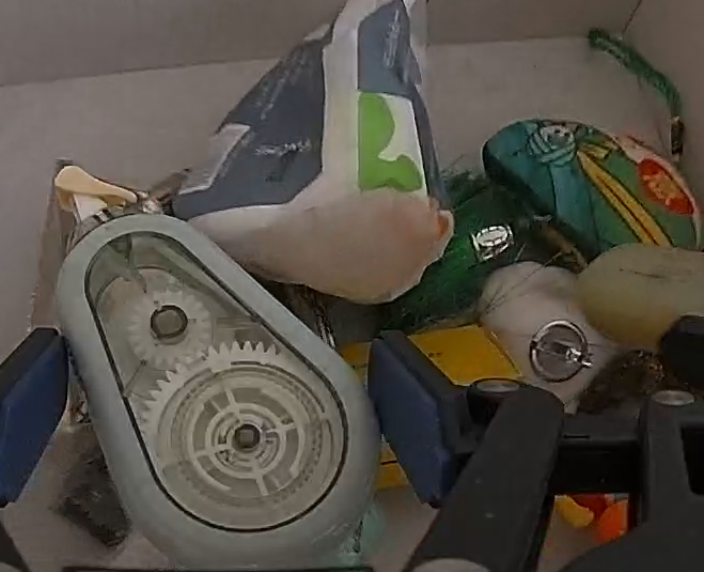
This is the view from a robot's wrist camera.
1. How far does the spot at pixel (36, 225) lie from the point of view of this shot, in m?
It's about 0.254 meters away.
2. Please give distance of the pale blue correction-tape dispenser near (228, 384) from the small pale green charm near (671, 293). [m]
It's about 0.101 meters.
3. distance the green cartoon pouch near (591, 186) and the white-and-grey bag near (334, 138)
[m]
I'd say 0.098 meters.
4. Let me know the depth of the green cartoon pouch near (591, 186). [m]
The green cartoon pouch near (591, 186) sits about 0.235 meters away.
